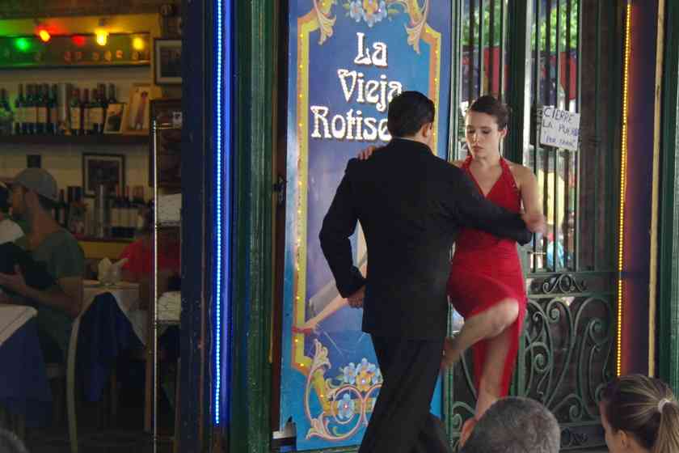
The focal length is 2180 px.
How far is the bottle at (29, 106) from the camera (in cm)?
1365.0
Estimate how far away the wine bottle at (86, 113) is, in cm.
1325.0
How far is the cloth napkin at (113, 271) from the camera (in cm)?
1130.0
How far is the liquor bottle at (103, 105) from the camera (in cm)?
1320.0
